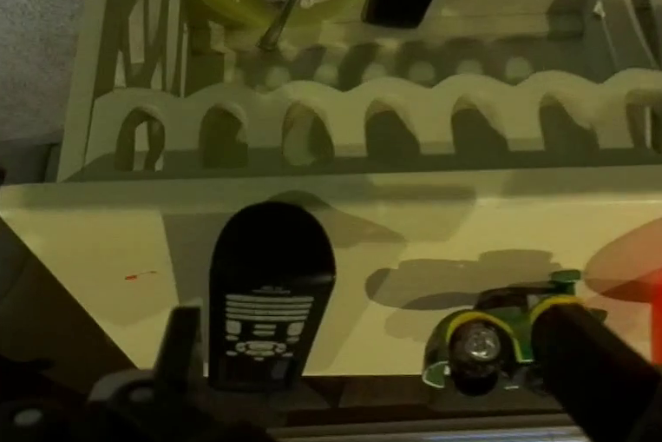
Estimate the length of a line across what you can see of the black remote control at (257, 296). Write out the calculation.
Physical size ≈ 5.0 cm
Edges: (210, 296), (329, 297)
Apparent size = √((329 - 210)² + (297 - 296)²) = 119 px
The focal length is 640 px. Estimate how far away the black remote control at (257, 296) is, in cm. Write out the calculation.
Distance = focal length × physical size / apparent size = 640 × 5.0 / 119 = 26.9 cm
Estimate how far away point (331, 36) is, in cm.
60.9
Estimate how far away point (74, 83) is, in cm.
32.0
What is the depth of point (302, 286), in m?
0.253
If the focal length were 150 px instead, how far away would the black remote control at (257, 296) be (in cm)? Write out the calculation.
Distance = focal length × physical size / apparent size = 150 × 5.0 / 119 = 6.3 cm
